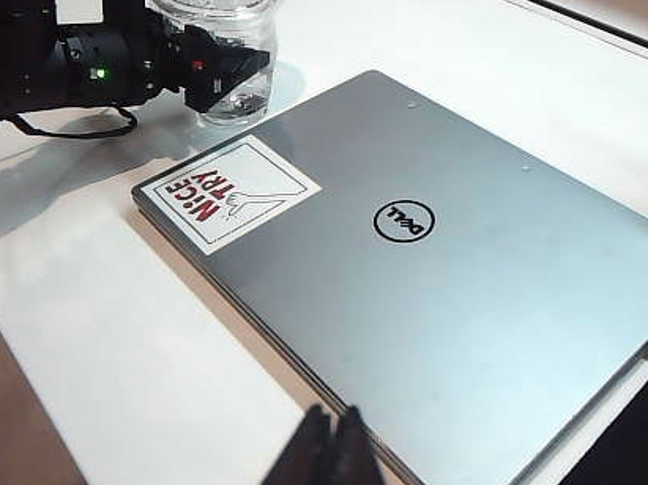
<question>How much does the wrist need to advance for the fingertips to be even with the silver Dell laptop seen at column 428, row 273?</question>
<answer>Approximately 270 millimeters.</answer>
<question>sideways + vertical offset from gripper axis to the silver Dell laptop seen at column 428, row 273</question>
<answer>The in-plane displacement from the gripper axis to the silver Dell laptop seen at column 428, row 273 amounts to 17 millimeters right and 203 millimeters down.</answer>
